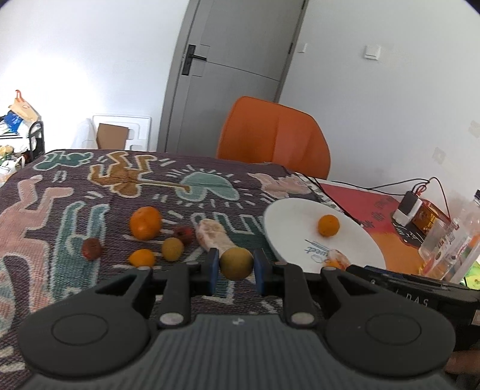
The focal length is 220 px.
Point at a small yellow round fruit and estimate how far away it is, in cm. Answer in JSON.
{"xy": [172, 248], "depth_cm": 23.8}
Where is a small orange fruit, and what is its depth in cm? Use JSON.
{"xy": [145, 221], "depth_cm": 24.7}
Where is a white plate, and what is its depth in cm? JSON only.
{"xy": [290, 220], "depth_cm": 35.2}
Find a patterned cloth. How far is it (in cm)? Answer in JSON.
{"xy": [69, 196], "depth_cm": 27.2}
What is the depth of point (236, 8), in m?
1.179
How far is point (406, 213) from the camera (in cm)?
53.8
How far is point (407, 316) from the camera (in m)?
0.049
